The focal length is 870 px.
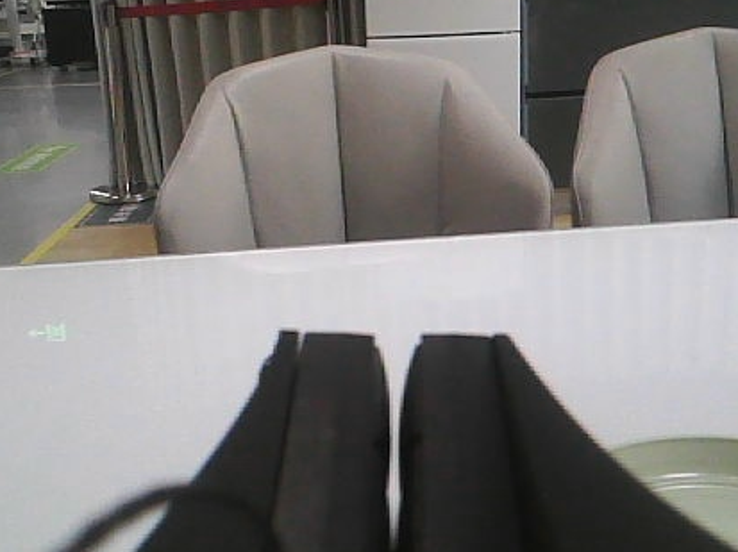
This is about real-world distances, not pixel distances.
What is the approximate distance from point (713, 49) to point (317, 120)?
569 mm

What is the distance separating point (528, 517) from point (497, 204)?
3.405ft

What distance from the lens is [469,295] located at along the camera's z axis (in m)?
0.75

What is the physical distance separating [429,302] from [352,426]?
2.123ft

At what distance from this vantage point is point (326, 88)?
1.17 metres

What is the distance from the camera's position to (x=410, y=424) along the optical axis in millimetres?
97

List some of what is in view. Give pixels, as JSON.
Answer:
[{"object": "thin black cable", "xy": [79, 542]}]

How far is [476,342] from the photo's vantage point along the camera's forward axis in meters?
0.11

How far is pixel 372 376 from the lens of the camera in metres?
0.10

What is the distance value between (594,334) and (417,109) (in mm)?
562

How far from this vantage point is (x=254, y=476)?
84 mm

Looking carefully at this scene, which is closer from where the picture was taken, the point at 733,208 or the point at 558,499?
the point at 558,499

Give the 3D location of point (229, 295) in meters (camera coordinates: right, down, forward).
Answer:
(-0.123, 0.017, 0.783)

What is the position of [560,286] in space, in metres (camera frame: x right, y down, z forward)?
(0.165, 0.009, 0.755)

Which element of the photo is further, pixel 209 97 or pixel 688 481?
pixel 209 97

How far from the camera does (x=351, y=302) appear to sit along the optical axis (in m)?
0.75

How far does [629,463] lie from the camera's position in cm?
46.0

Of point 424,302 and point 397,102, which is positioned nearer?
point 424,302
